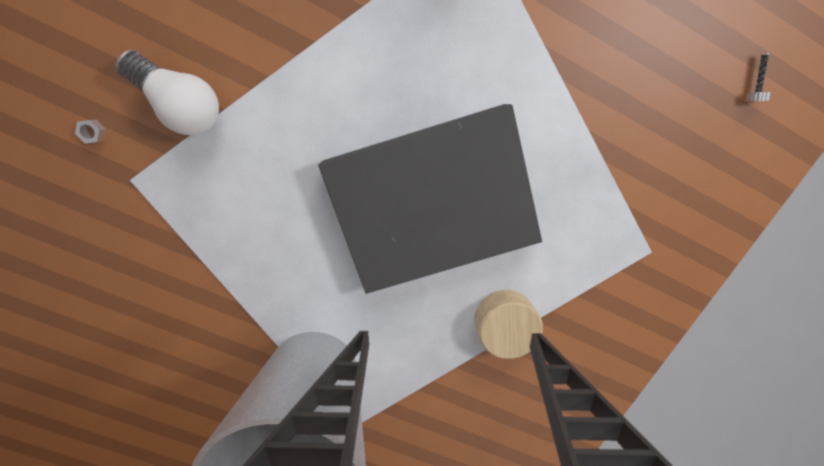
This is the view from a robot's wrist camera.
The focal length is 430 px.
Pointing the fingers straight at the bolt at (760,82) calls for a shift of twenty centimetres to the right and six centimetres up.
The arm brings its fingertips to the nut at (85,134) by translating the gripper twenty-two centimetres to the left, three centimetres up and thirteen centimetres forward.
Looking through the wrist camera, the vertical separation between the gripper's forward line and the bulb at (171,93) is six centimetres up.
Relative to the end effector, the cylinder at (506,323) falls on the right.
In the plane perpendicular to the gripper's axis, the tool must move to align with the cup at (277,400) by eight centimetres to the left and seven centimetres down.
On the wrist cam picture, pixel (31,140) is away from where the fingers aim, vertically, by three centimetres up.
Taken left-right from the claw, the bulb at (171,93) is located fifteen centimetres to the left.
Laterally, pixel (31,140) lies away from the gripper tips by twenty-five centimetres to the left.
